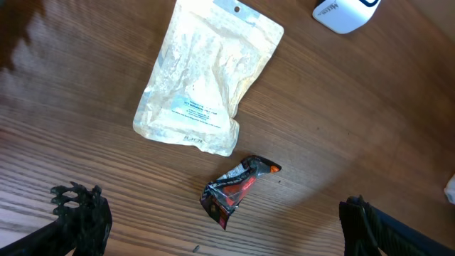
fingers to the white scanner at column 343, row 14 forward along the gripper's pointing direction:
36.3 centimeters.
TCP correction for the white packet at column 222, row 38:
Left 0.9 centimeters; up 4.3 centimeters.
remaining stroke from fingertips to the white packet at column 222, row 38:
27.6 centimeters.
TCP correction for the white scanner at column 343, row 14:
Right 19.5 centimeters; up 7.5 centimeters.
